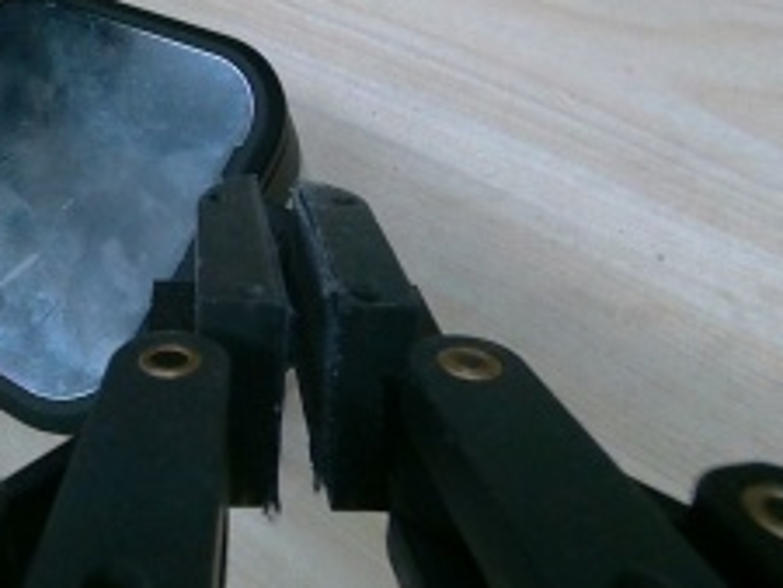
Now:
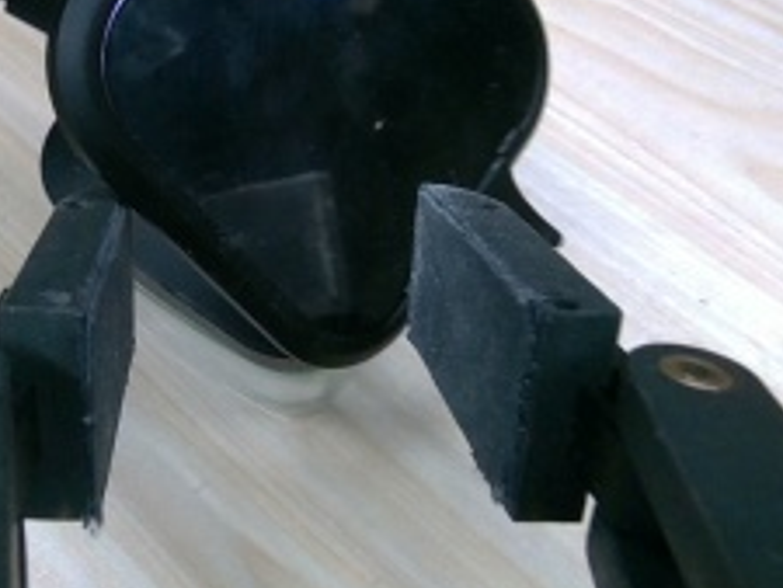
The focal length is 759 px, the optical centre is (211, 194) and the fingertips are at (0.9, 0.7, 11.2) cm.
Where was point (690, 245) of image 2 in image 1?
[639, 196]
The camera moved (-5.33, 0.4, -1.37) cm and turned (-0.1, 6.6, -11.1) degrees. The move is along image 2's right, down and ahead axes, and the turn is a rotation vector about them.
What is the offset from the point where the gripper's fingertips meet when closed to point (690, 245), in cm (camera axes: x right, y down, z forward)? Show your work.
In image 1: (639, 196)
Lens distortion: small
Corrected for the turn = (639, 196) rotated by (0.1, -6.6, 11.1) degrees = (523, 264)
Parallax in x = 523 − 690 = -167 px
Pixels from centre = 523 − 211 = 312 px
Depth = (focal length × move right − pixels from centre × move ahead) ÷ parallax = (759 × (-5.33) − 312 × (-1.37)) ÷ (-167) = (-4045.47 − (-427.44)) ÷ (-167) = -3618.03 ÷ (-167) = 21.7 cm
Right of the camera = (x − centre x) × depth ÷ focal length = (690 − 211) × 21.7 ÷ 759 = 13.7 cm
Down from the camera = (y − centre y) × depth ÷ focal length = (245 − 194) × 21.7 ÷ 759 = 1.5 cm
Offset = (right, down, depth) − fingertips = (13.7, 1.5, 21.7) − (0.9, 0.7, 11.2) = (12.8, 0.8, 10.5) cm
Between the fingers? no
